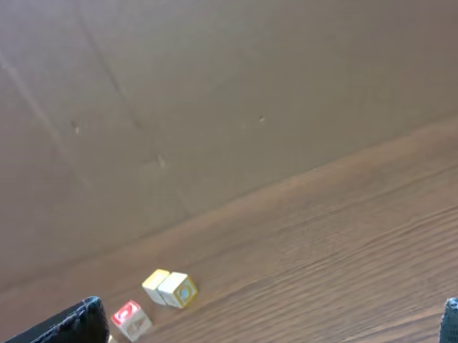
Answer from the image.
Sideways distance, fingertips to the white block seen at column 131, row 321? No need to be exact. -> left: 0.16m
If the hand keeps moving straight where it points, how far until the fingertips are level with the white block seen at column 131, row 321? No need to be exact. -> 0.23m
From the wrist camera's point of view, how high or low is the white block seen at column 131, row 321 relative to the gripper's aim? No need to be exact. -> down: 0.23m
